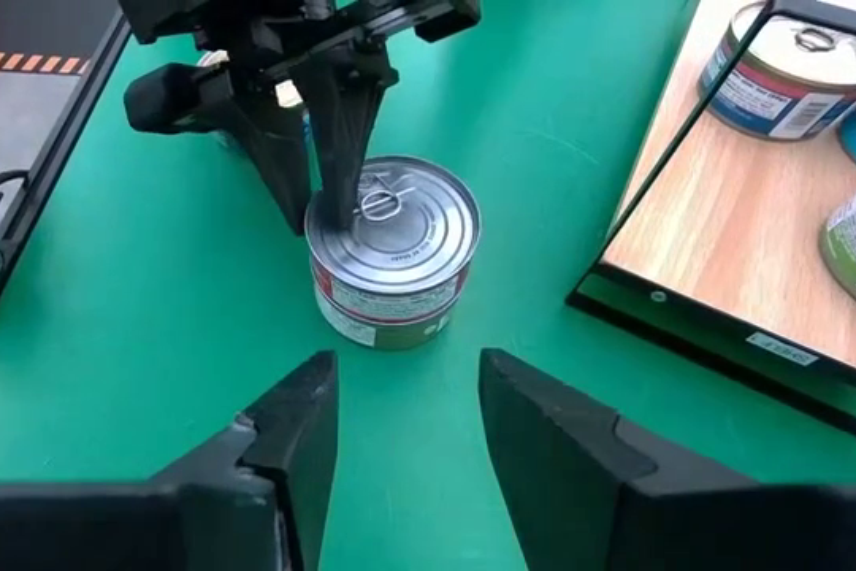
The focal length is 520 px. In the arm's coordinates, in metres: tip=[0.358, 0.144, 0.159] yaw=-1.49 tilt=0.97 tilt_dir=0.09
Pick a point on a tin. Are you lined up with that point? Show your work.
Tin: at (389, 264)
Where the gripper would land, going straight down: (385, 516)
Error right in the image ≈ 0.002 m
Error up in the image ≈ 0.097 m
Image right, in the arm's axes = (cos(yaw), sin(yaw)) = (cos(-1.49), sin(-1.49)) = (0.081, -0.997)
Image up, in the arm's axes = (-sin(yaw), cos(yaw)) = (0.997, 0.081)
Move = error right × image right + error up × image up = 0.002 × (0.081, -0.997) + 0.097 × (0.997, 0.081) = (0.097, 0.006) m
Goal = tip + move = (0.358, 0.144) + (0.097, 0.006) = (0.455, 0.150) m
Distance to move = √(0.097² + 0.006²) = 0.097 m
Lined up (within 0.02 m)? 0.097 ≥ 0.02, so no
